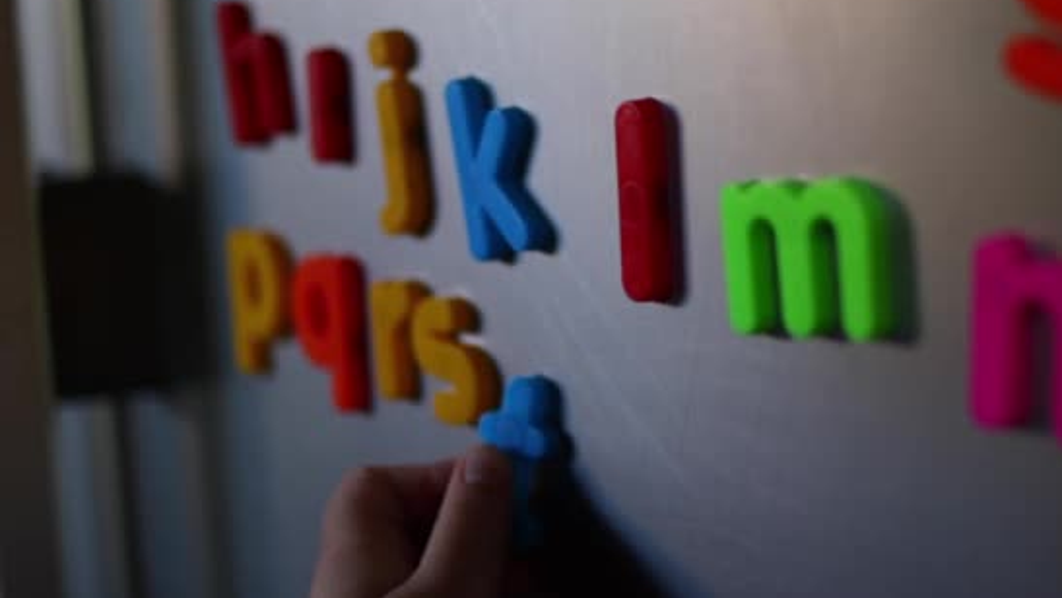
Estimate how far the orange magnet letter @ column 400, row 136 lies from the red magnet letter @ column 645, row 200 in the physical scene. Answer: 80 millimetres.
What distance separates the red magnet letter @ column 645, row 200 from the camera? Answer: 401 millimetres.
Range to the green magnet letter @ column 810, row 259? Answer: 371 millimetres.
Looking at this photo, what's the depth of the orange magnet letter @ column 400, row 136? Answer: 460 millimetres.
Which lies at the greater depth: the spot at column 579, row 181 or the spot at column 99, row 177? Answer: The spot at column 99, row 177.
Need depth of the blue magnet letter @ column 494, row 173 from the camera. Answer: 433 millimetres.
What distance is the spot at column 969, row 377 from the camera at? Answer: 362 millimetres.
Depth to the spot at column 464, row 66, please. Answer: 447 millimetres.
